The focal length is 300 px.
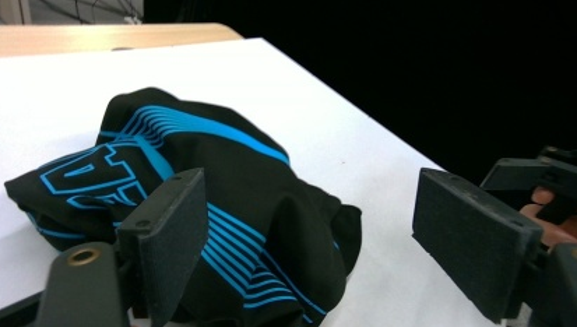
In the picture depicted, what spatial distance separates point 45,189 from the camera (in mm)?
154

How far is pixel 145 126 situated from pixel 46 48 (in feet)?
0.930

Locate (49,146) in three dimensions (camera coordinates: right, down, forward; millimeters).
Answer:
(-193, -14, 242)

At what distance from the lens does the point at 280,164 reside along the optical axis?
0.176 metres

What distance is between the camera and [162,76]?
370 millimetres

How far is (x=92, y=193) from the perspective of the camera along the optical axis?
160 mm

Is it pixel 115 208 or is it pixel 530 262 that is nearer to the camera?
pixel 530 262

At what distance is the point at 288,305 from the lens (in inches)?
5.71

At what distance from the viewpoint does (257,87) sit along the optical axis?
1.428 feet

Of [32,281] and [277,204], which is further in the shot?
[32,281]

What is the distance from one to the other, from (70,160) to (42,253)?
65 mm

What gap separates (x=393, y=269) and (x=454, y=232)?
22.1 centimetres

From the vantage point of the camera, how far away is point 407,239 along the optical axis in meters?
0.318

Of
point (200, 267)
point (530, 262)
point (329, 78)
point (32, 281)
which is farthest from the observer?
point (329, 78)

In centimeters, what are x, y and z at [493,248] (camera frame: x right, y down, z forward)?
(4.8, 2.0, 7.1)

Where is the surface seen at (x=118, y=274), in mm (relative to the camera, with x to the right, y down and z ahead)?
(-32, 21, 56)

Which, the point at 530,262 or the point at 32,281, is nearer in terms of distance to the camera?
the point at 530,262

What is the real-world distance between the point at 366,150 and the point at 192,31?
36.8cm

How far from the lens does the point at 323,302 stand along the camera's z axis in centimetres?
18.1

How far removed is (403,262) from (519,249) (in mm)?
247

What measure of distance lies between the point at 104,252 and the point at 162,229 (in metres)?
0.012

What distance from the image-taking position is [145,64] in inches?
14.66

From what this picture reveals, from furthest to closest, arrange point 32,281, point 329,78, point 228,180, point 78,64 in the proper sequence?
1. point 329,78
2. point 78,64
3. point 32,281
4. point 228,180
